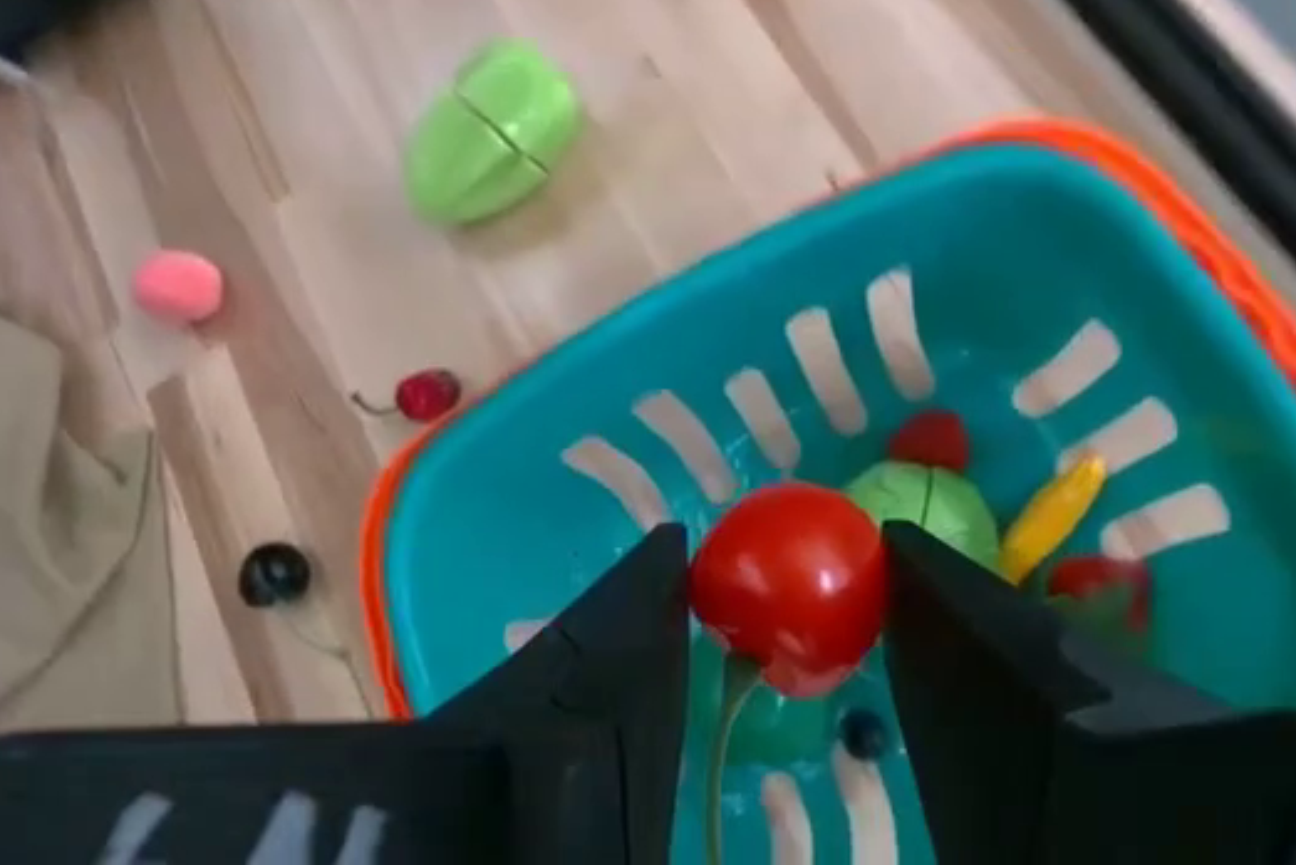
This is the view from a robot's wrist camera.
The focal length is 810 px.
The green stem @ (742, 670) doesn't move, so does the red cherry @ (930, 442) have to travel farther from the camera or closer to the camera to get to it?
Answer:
closer
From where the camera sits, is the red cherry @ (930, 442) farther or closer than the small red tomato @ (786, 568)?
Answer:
farther
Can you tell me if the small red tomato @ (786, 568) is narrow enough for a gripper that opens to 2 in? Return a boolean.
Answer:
true
